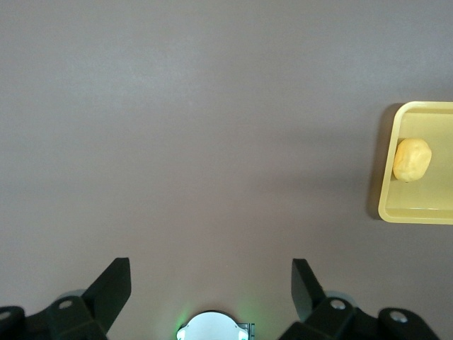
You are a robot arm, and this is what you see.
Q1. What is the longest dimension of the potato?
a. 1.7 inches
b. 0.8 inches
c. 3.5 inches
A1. c. 3.5 inches

